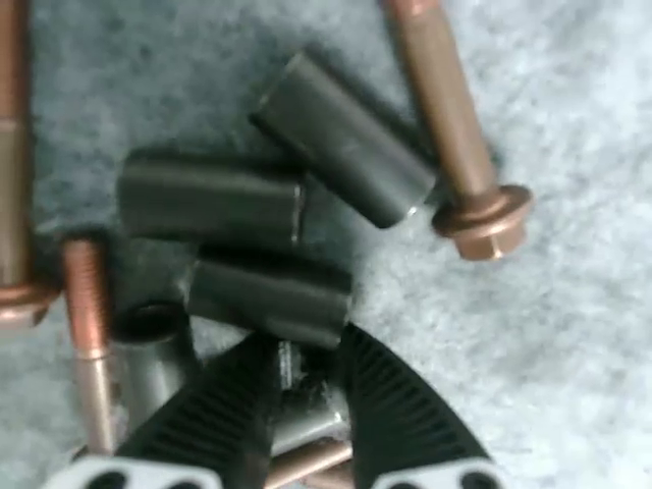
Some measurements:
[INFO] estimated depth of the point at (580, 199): 12 cm
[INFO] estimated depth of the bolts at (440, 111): 10 cm
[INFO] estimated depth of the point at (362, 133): 10 cm
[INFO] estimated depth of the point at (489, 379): 14 cm
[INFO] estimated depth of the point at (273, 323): 11 cm
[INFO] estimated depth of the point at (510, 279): 12 cm
